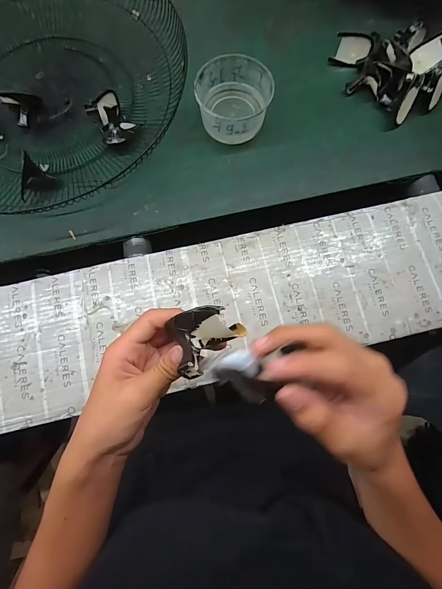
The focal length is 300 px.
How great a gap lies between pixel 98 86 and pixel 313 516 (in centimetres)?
68.9

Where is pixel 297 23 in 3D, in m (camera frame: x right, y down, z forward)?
(0.139, -0.492, 0.550)

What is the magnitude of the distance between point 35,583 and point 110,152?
541mm

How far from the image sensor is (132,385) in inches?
9.72

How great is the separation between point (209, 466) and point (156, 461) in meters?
0.073

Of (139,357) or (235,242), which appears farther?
(235,242)

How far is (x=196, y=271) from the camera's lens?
436 millimetres

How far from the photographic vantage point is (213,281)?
43.4cm

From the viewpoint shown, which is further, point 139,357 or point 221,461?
point 221,461

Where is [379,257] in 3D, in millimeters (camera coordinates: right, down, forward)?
(232, -55, 444)

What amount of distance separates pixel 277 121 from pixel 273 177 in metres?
0.102

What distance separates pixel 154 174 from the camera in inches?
19.38

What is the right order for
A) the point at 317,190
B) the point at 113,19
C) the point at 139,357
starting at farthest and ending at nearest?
the point at 113,19
the point at 317,190
the point at 139,357

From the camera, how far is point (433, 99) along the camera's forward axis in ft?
1.686

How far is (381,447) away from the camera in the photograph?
20.3 centimetres

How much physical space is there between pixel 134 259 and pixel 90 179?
0.520ft

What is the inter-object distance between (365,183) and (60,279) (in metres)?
0.495

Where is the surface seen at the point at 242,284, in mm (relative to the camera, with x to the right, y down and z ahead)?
(31, -14, 433)

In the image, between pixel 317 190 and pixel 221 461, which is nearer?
pixel 221 461

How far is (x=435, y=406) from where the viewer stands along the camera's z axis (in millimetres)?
500

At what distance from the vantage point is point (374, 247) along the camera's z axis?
0.446 m

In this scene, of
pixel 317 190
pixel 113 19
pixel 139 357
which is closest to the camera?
pixel 139 357

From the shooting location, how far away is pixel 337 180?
0.498 metres
